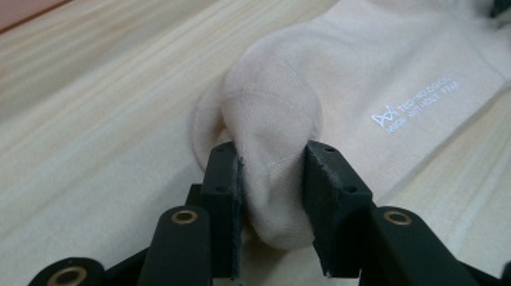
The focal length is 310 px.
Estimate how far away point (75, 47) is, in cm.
13.5
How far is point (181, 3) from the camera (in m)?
0.151
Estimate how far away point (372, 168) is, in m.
0.105
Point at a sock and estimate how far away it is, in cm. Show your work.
Location: (368, 80)
Edges: (311, 21), (423, 161)
Size in pixels = √((423 − 311)² + (161 − 21)²) = 179 px
True size ≈ 7.9 cm
Depth = focal length × true size / size in pixels = 310 × 7.9 / 179 = 13.7 cm
